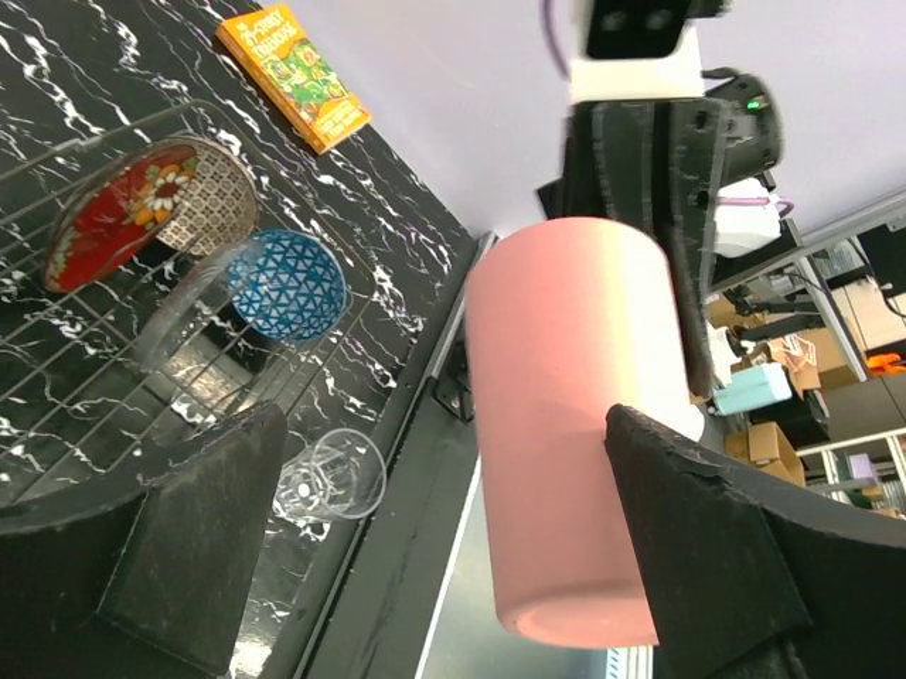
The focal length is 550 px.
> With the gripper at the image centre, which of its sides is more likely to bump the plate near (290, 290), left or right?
Left.
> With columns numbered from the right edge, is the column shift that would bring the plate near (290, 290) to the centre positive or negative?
Negative.
